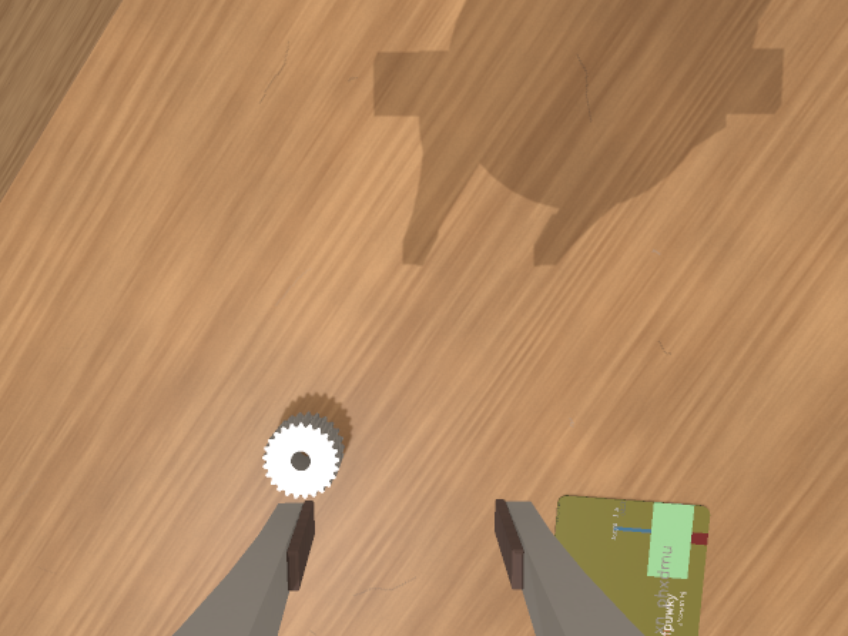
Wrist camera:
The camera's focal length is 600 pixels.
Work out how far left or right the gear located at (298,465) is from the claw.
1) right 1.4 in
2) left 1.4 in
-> 2)
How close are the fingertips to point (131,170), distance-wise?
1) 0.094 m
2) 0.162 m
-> 2)
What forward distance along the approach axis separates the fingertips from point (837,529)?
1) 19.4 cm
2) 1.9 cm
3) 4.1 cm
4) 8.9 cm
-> 4)
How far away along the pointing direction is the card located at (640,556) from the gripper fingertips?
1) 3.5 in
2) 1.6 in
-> 1)
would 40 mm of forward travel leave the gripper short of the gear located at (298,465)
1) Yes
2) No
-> 1)
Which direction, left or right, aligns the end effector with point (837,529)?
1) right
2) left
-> 1)
